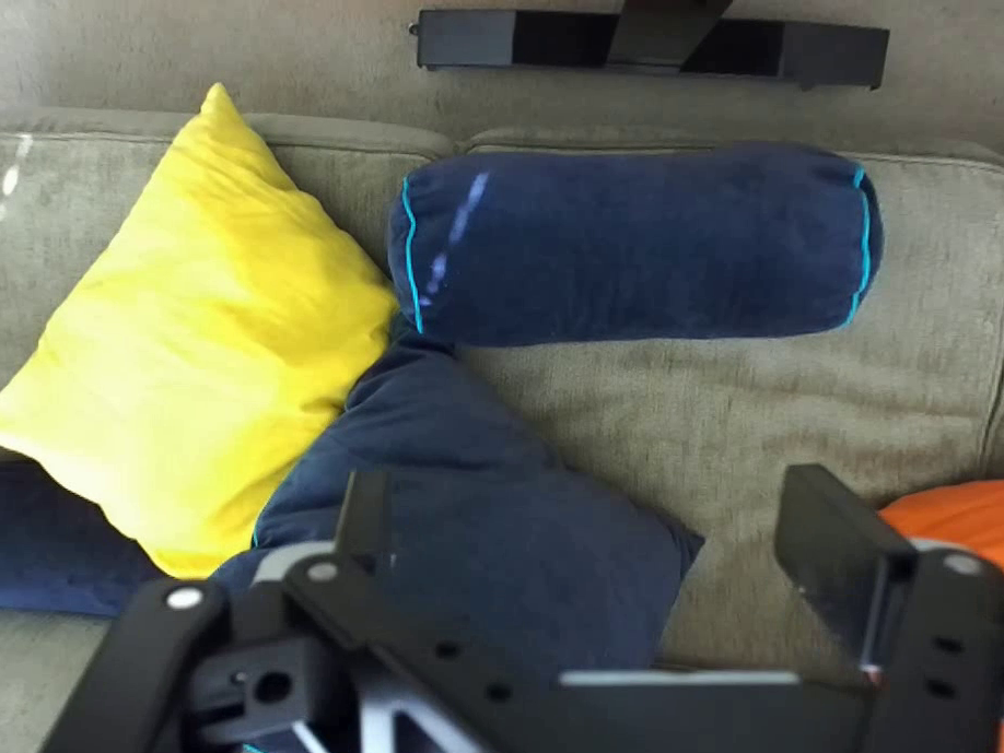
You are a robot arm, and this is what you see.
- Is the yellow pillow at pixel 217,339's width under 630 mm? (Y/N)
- Y.
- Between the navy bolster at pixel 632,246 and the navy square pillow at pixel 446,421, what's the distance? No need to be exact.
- Approximately 220 mm.
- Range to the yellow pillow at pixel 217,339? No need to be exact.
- Approximately 729 mm.
